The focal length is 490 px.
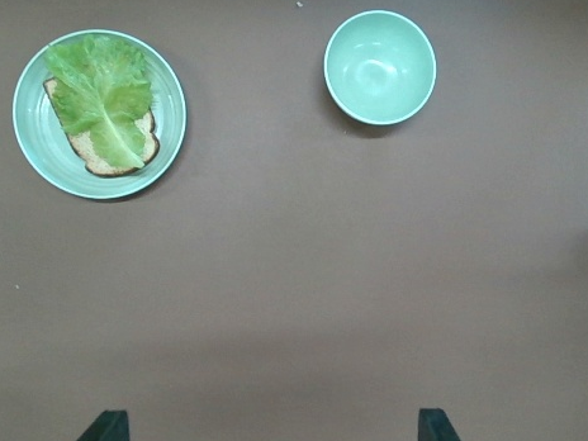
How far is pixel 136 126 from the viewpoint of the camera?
59.4 centimetres

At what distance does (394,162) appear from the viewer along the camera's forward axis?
633mm

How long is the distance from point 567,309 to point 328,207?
0.35m

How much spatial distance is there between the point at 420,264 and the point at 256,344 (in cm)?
23.4

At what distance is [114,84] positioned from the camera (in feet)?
1.90

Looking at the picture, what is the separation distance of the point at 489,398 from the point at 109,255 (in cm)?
52.7

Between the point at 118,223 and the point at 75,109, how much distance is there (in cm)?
14.3

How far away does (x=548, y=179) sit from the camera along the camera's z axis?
645 mm

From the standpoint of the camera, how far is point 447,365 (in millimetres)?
636

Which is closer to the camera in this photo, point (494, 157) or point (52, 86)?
point (52, 86)

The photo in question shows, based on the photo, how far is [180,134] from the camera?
599 mm

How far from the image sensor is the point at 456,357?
25.07 inches

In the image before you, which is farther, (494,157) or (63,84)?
(494,157)

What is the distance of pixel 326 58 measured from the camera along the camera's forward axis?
0.58 metres

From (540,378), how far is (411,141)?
1.191ft

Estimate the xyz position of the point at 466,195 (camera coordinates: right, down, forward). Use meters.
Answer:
(0.227, -0.032, 0.638)

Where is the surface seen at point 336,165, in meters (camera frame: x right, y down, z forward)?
(0.054, -0.070, 0.628)

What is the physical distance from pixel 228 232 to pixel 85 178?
0.604ft

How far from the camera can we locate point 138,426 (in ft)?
2.01

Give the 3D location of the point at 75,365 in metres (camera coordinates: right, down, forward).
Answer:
(-0.271, 0.180, 0.608)
